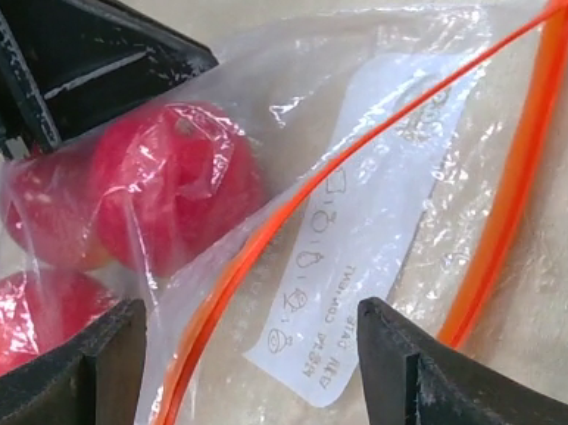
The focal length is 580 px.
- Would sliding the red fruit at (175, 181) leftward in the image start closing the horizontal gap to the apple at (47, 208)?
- Yes.
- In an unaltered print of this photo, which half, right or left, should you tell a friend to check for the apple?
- Left.
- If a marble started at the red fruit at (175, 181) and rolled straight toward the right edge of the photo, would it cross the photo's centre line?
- Yes.
